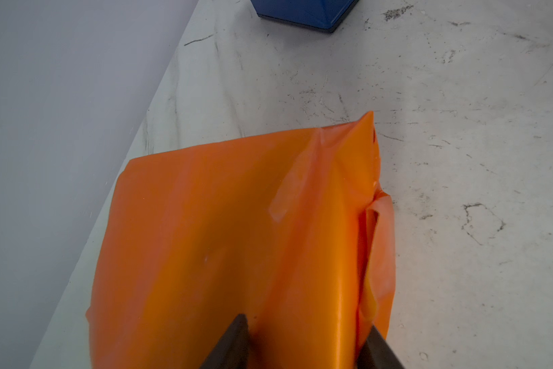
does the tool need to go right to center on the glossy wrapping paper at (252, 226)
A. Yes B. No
B

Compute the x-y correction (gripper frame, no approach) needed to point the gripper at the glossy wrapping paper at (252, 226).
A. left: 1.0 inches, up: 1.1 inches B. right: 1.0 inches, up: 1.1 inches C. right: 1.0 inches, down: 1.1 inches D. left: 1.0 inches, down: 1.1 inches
A

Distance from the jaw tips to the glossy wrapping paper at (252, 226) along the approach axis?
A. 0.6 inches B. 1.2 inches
B

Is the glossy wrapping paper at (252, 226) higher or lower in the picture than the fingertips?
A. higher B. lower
A

